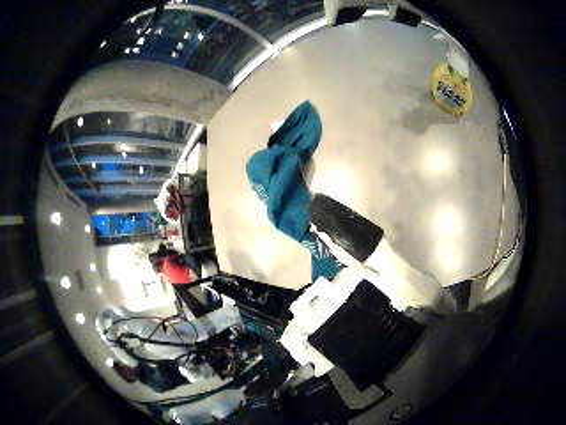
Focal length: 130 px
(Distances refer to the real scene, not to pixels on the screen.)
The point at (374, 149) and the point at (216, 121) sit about 84.6 cm from each other.
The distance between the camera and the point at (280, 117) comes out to 38.7 cm.
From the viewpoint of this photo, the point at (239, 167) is 51.7 cm away.
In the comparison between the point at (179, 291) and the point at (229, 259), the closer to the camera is the point at (229, 259).
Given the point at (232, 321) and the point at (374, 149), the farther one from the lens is the point at (232, 321).
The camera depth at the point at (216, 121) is 67.0 cm.
